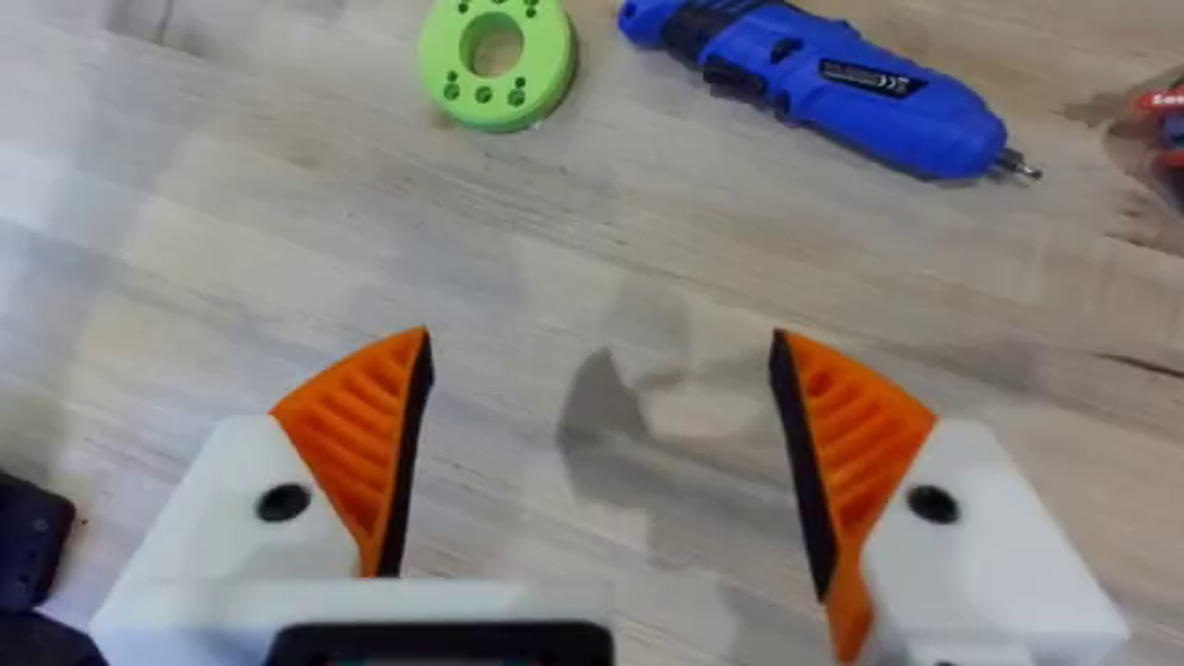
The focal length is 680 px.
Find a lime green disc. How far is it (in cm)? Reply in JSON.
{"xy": [500, 102], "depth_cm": 37.6}
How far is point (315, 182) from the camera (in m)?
0.412
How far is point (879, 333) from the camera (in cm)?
36.2
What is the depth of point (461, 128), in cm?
40.1
